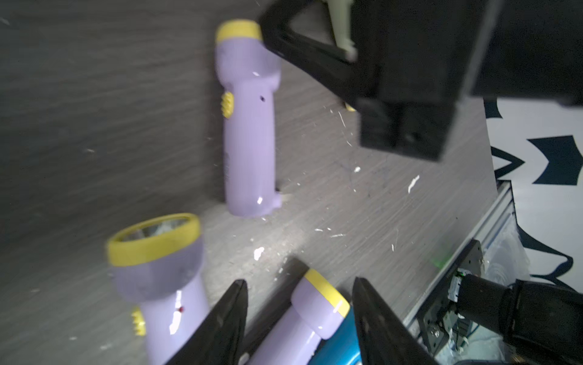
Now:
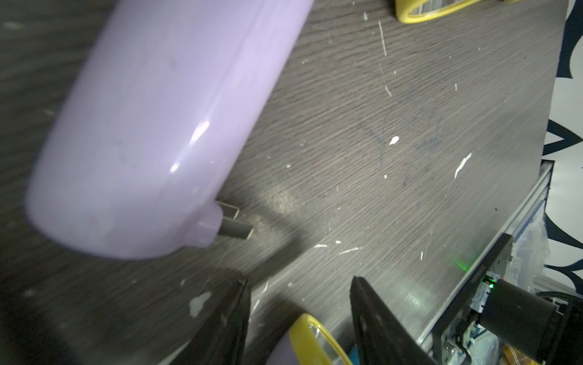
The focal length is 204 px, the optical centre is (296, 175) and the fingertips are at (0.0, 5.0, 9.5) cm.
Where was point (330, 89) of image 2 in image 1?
[316, 146]
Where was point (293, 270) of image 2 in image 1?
[303, 242]
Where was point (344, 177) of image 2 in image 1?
[329, 190]
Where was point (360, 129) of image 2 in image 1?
[335, 164]
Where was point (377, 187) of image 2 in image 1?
[350, 197]
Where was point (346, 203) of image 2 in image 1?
[331, 205]
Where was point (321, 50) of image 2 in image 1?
[310, 130]
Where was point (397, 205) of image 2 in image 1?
[366, 209]
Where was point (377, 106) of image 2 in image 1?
[344, 152]
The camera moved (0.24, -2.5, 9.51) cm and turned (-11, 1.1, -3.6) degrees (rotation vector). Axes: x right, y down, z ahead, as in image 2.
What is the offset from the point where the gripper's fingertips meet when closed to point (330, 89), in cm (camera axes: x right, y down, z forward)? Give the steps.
In image 1: (316, 146)
Lens distortion: small, but non-square pixels can throw off triangulation
Depth: about 9.8 cm
Right of the camera: about 1.6 cm
Down from the camera: about -3.9 cm
Offset = (right, down, depth) - fingertips = (1.6, -3.9, 9.8) - (0.0, 5.0, 9.5) = (1.6, -8.9, 0.3) cm
Between the fingers? no
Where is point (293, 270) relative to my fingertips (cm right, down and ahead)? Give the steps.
In image 1: (303, 242)
Lens distortion: small
With the camera's turn undone = (303, 242) rotated by (11, -1.1, 3.6) degrees = (296, 201)
Parallax in y = 201 - 270 = -69 px
Pixels from centre = 201 - 175 = 26 px
Depth = (focal length * move down - pixels from centre * move ahead) / parallax = (204 * (-2.5) - 26 * 9.51) / (-69) = (-510 - 247.26) / (-69) = -757.26 / (-69) = 11.0 cm
Right of the camera: about -0.2 cm
Down from the camera: about 4.8 cm
Offset = (right, down, depth) - fingertips = (-0.2, 4.8, 11.0) - (0.0, 5.0, 9.5) = (-0.2, -0.2, 1.5) cm
Between the fingers? maybe
